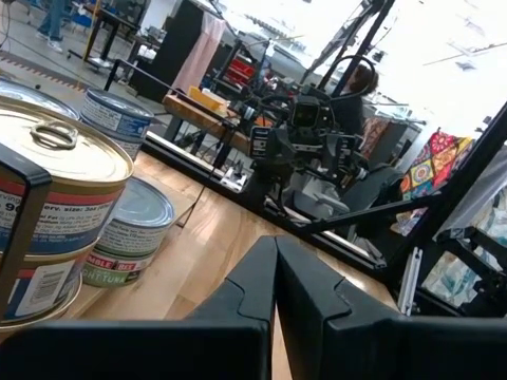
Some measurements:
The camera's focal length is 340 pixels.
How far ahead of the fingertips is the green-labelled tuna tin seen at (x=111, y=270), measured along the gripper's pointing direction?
approximately 5.7 inches
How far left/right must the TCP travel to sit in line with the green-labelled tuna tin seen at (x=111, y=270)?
left: 4.8 inches
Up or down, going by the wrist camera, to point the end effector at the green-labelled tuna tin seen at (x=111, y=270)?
down
